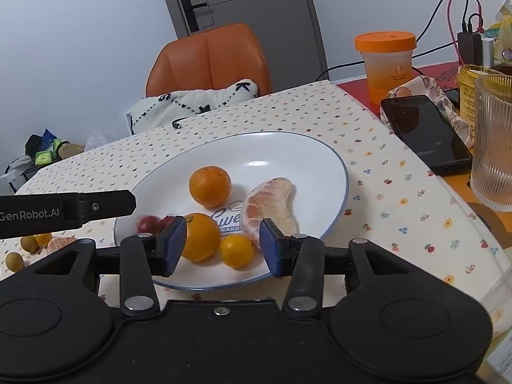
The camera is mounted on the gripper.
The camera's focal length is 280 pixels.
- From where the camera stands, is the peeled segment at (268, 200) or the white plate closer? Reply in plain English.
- Between the peeled segment at (268, 200) and the white plate, the lens is nearest to the peeled segment.
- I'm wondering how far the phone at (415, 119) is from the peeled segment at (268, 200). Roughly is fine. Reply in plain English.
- Measured point to point, the peeled segment at (268, 200) and the phone at (415, 119) are 0.22 m apart.
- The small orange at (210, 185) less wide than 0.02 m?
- no
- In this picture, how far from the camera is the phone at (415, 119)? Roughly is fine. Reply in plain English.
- The depth of the phone at (415, 119) is 0.28 m.
